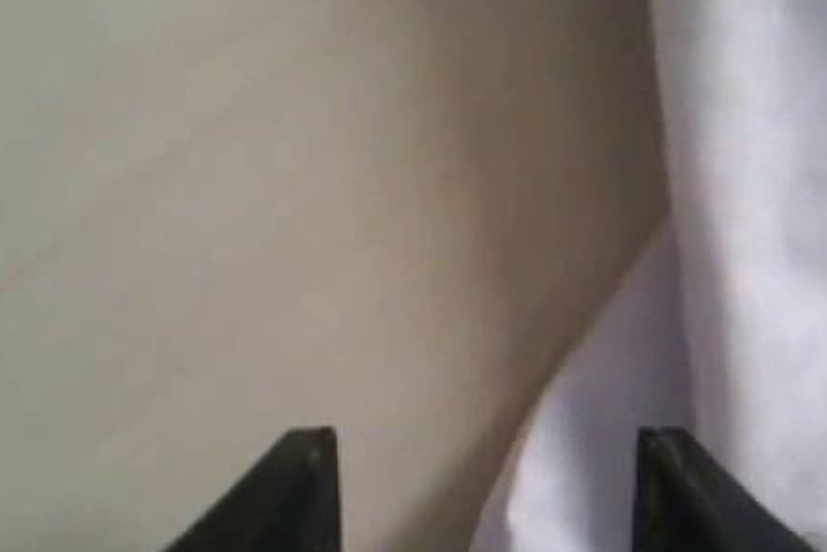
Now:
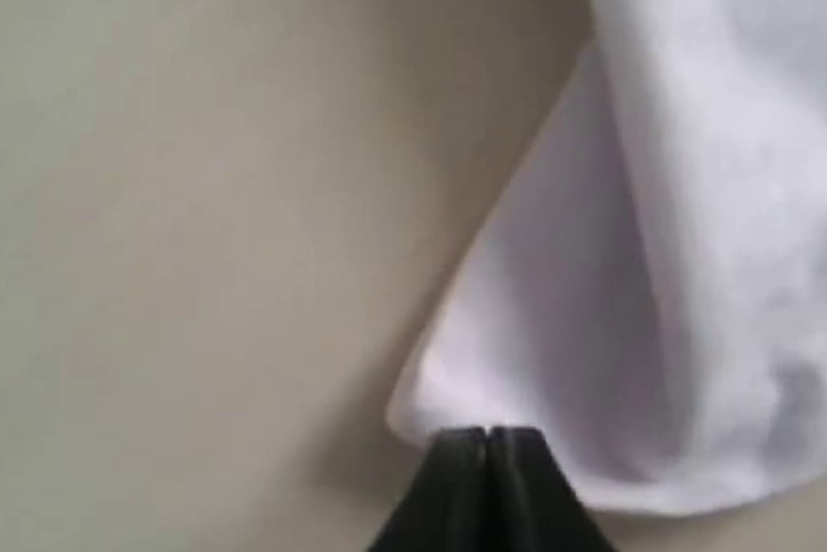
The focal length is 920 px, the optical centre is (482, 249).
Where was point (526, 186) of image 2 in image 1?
[597, 358]
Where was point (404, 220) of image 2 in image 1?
[488, 380]
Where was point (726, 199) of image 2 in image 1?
[775, 394]
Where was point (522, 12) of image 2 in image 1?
[607, 207]
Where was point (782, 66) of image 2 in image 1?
out of view
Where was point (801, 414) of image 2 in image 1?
out of view
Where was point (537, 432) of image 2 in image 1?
on the gripper
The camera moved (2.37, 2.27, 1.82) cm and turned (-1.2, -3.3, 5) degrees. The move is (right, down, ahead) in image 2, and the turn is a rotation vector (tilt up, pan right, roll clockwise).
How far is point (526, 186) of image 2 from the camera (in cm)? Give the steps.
Same point in image 1: (597, 358)
Lens distortion: small
With the camera's turn undone = (597, 358) rotated by (1.2, 3.3, -5) degrees = (659, 327)
Parallax in y = 327 - 186 = 141 px
Pixels from centre = 327 - 249 = 78 px
Depth = (focal length * move down - pixels from centre * move ahead) / parallax = (920 * 2.27 - 78 * 1.82) / 141 = (2088.4 - 141.96) / 141 = 1946.44 / 141 = 13.8 cm
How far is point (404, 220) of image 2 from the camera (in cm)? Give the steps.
Same point in image 1: (488, 380)
Lens distortion: small
With the camera's turn undone = (488, 380) rotated by (1.2, 3.3, -5) degrees = (551, 357)
Parallax in x = 551 - 404 = 147 px
Pixels from centre = 551 - 482 = 69 px
Depth = (focal length * move right - pixels from centre * move ahead) / parallax = (920 * 2.37 - 69 * 1.82) / 147 = (2180.4 - 125.58) / 147 = 2054.82 / 147 = 14.0 cm
